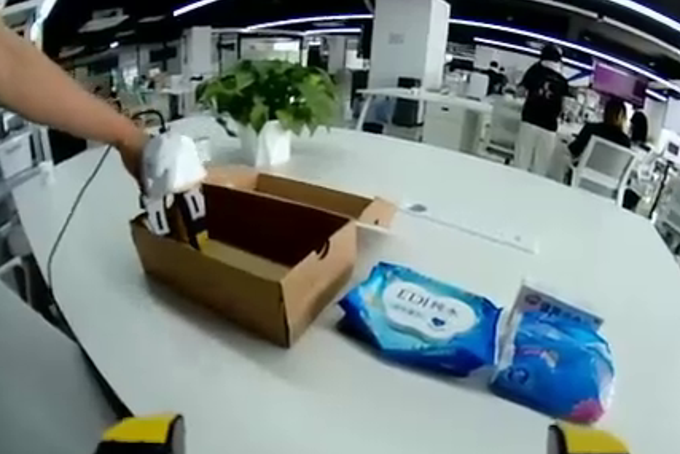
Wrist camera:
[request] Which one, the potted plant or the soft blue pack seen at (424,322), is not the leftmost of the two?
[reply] The soft blue pack.
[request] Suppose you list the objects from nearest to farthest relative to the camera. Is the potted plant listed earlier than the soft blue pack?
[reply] No.
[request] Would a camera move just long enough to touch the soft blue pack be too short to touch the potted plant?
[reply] Yes.
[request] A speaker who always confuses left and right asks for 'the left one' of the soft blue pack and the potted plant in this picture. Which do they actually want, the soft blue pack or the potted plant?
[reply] The soft blue pack.
